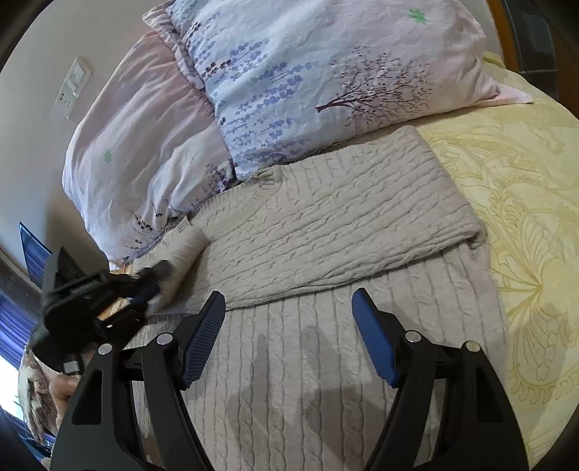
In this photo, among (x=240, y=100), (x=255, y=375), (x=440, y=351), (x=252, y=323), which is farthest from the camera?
(x=240, y=100)

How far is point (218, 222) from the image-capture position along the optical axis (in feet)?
1.001

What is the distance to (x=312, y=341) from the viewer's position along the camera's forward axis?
0.452ft

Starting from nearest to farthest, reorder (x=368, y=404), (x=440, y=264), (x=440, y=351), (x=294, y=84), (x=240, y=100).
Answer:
(x=440, y=351)
(x=368, y=404)
(x=440, y=264)
(x=294, y=84)
(x=240, y=100)

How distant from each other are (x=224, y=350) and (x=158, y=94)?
36.0cm

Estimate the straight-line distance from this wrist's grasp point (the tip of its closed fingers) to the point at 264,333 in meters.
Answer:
0.053

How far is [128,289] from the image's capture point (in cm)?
16.4

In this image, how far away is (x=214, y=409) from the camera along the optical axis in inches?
5.35

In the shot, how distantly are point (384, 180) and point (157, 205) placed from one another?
362mm

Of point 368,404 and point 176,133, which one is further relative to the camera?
point 176,133

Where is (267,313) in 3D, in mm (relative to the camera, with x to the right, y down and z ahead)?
(-17, 62, 171)

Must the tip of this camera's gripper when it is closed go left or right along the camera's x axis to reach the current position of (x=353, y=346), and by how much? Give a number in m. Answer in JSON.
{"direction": "right", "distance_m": 0.039}

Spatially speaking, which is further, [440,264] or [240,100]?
[240,100]

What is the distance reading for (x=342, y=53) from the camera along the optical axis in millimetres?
169

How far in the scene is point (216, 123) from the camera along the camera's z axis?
305mm

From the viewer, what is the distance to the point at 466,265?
0.104m

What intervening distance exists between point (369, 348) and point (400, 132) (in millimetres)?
198

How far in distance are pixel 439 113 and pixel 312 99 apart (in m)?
0.163

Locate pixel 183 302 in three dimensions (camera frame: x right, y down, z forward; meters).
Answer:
(-0.123, 0.077, 0.233)

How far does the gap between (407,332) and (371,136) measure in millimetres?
241

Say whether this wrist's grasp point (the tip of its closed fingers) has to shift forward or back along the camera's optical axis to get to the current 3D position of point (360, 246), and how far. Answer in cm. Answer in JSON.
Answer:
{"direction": "forward", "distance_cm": 3.0}

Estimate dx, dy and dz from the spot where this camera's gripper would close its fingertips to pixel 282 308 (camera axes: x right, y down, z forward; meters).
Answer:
(-0.006, 0.019, 0.038)

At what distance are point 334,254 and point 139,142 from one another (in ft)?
1.148

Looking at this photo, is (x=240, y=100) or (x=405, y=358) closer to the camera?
(x=405, y=358)

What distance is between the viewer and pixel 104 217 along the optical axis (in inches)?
13.81

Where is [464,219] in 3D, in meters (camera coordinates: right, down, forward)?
(0.115, -0.011, 0.112)

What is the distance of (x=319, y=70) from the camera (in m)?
0.187
